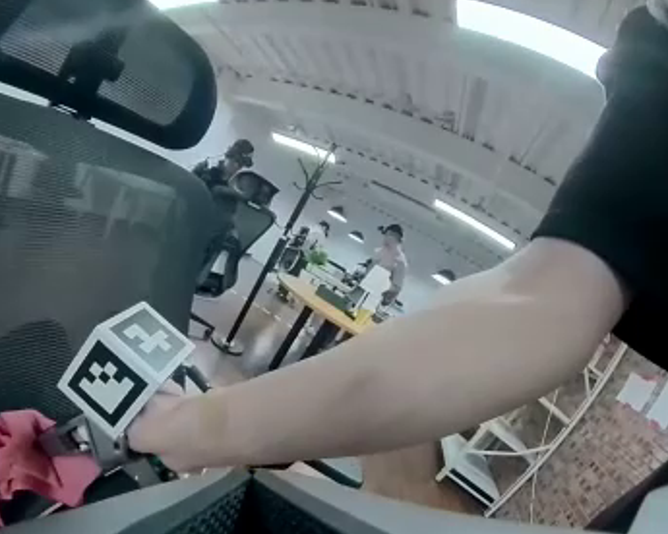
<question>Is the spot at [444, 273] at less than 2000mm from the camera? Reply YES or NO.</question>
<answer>NO</answer>
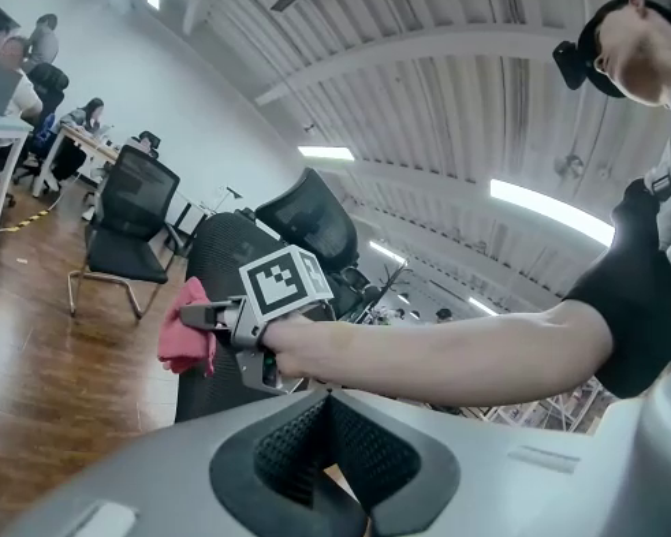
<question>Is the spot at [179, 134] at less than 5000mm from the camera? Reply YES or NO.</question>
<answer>YES</answer>
